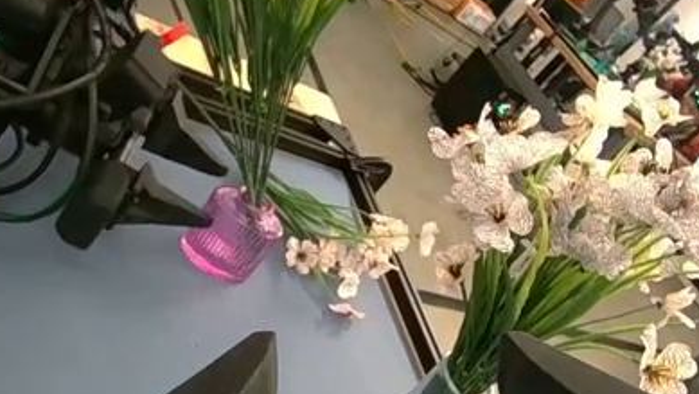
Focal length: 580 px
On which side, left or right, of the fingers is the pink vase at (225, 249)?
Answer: Left.
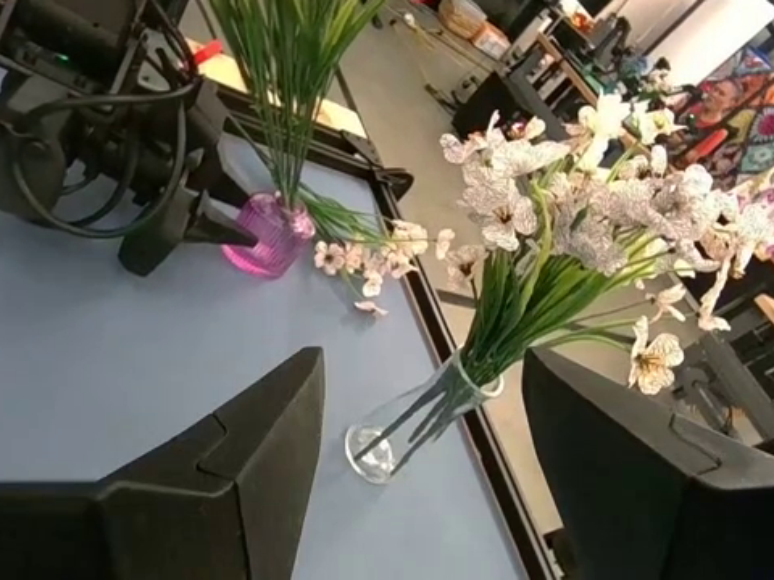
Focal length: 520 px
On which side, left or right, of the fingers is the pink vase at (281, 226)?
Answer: Left.
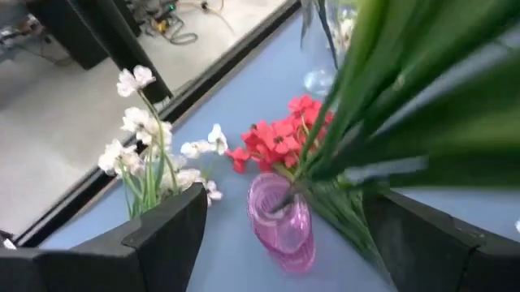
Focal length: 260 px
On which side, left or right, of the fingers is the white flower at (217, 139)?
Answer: Left.
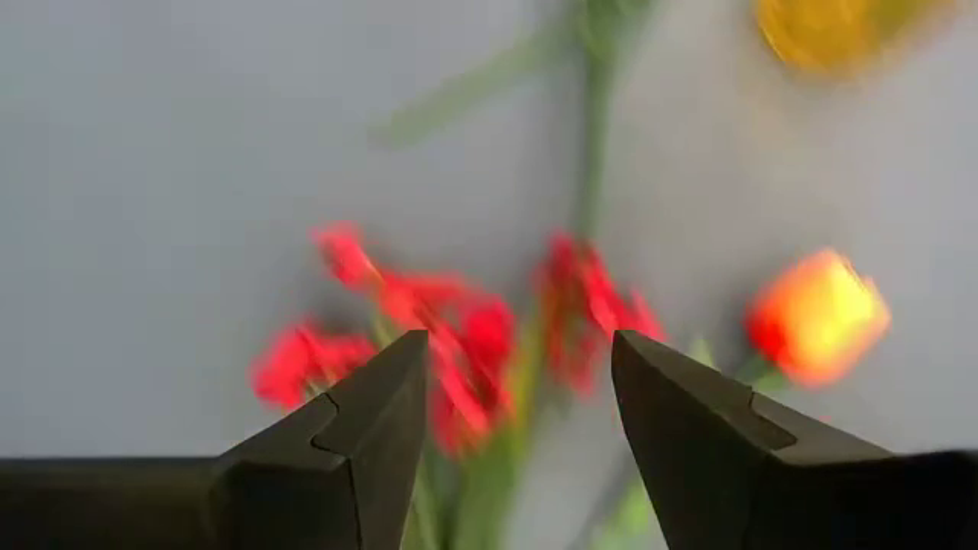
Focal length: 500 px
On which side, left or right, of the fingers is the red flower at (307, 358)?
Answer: Left.
